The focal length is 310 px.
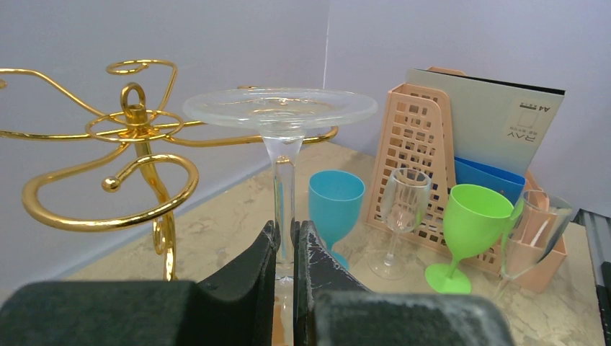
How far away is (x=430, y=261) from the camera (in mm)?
555

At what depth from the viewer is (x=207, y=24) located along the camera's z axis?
583mm

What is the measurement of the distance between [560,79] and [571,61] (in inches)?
1.46

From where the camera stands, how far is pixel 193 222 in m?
0.610

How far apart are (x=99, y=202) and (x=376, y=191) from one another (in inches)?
19.25

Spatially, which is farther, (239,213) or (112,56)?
(239,213)

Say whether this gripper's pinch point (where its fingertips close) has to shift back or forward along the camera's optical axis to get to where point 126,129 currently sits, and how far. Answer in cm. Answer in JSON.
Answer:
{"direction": "forward", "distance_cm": 4.8}

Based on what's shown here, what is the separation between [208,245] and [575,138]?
2.642 feet

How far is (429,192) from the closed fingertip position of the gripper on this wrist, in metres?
0.346

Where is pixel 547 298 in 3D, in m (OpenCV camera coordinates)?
(0.386, 0.199, 0.497)

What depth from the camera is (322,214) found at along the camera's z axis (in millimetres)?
434

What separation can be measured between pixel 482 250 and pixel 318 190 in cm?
25.2

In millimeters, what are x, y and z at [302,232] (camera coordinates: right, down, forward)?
(-3, 23, 126)

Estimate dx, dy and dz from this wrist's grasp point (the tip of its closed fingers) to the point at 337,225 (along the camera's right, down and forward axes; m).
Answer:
(0.047, 0.045, 0.292)

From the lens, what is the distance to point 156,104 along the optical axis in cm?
54.7

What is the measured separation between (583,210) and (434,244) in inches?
17.40

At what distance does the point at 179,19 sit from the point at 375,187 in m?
0.462

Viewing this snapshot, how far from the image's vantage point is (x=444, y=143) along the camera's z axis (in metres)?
0.565

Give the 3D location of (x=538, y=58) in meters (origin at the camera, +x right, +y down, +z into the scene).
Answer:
(0.492, -0.252, 0.658)

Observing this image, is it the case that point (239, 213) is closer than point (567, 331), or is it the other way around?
point (567, 331)

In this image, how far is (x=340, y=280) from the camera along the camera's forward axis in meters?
0.082

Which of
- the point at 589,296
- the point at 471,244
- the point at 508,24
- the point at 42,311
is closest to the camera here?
the point at 42,311

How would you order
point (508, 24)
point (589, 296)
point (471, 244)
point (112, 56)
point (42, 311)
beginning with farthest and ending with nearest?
point (508, 24) > point (589, 296) > point (112, 56) > point (471, 244) > point (42, 311)

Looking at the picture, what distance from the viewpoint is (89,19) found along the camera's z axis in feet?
1.405

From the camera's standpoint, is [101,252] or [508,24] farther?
[508,24]

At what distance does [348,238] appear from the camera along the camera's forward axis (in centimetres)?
59.4

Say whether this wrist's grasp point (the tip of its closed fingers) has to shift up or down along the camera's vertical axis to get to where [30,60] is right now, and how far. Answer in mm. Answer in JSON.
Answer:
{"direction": "up", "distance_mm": 172}
